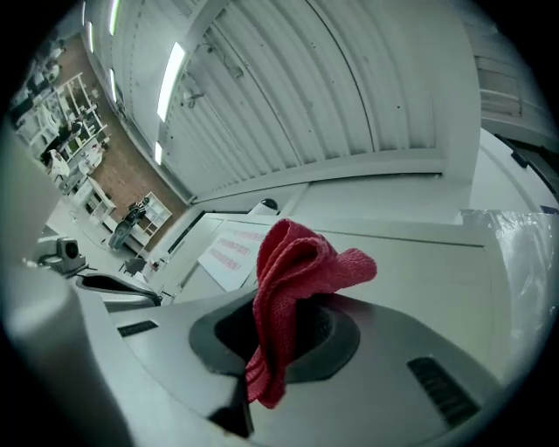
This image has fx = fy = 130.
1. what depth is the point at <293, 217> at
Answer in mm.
Somewhere near 260 millimetres.
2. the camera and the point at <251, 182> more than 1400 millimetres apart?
yes
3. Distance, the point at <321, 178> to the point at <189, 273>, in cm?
They're about 117.2 centimetres apart.
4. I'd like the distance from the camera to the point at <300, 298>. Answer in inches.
I'd estimate 2.9 inches.
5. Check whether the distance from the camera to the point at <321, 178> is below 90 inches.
yes
